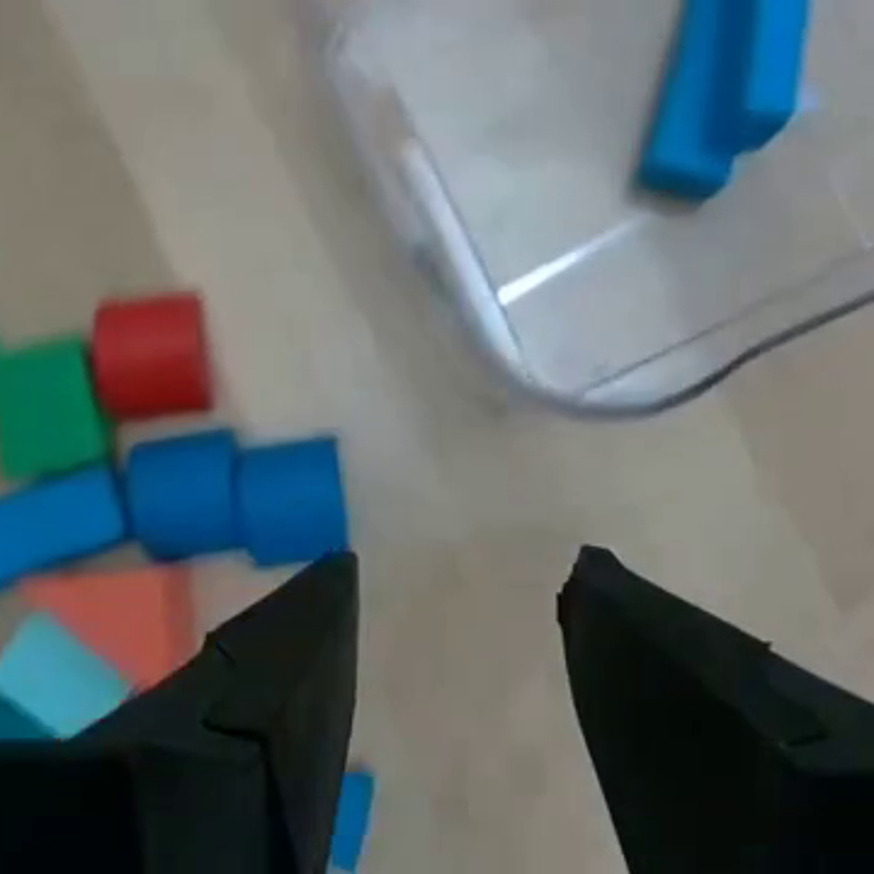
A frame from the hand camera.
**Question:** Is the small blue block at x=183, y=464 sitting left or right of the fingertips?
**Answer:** Left

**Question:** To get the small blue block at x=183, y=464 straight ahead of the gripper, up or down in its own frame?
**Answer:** Down

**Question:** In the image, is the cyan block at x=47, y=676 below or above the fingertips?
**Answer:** Below

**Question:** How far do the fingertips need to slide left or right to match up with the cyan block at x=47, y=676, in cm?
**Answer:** 11.1 centimeters left

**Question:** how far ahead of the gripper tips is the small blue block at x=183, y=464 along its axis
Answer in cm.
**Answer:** ~11.5 centimeters

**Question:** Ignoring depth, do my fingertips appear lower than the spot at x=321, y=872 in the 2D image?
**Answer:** No

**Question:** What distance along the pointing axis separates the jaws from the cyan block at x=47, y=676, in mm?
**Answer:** ~92 millimeters

